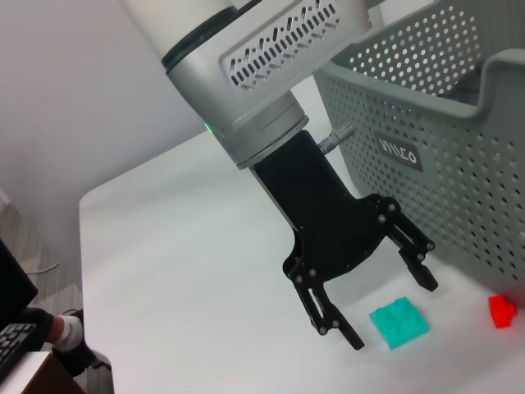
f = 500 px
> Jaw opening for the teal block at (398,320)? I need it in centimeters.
About 3.2 cm, judging by the image.
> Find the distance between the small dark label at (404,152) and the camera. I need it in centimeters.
35.8 cm from the camera.
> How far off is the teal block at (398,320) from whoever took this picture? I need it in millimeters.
The camera is 365 mm from the teal block at (398,320).
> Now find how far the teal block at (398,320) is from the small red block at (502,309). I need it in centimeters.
Approximately 7.0 cm.
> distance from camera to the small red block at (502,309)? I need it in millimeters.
The depth is 336 mm.
